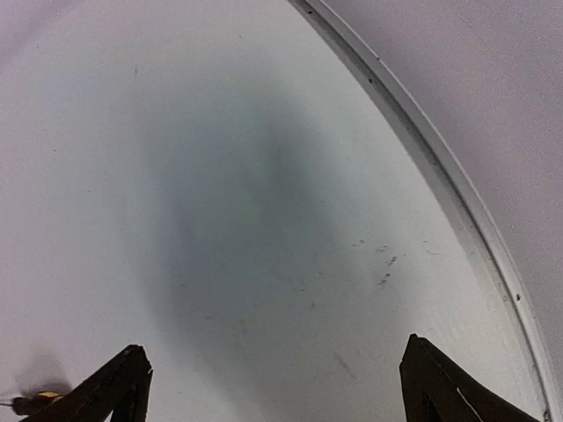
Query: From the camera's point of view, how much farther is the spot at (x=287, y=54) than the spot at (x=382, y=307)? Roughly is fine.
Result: It's 4 centimeters farther away.
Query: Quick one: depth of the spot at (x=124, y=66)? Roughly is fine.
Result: The depth is 22 centimeters.
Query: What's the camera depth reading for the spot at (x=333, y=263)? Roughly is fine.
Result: I'd estimate 17 centimeters.
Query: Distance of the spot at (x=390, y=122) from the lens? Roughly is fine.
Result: It's 18 centimeters away.
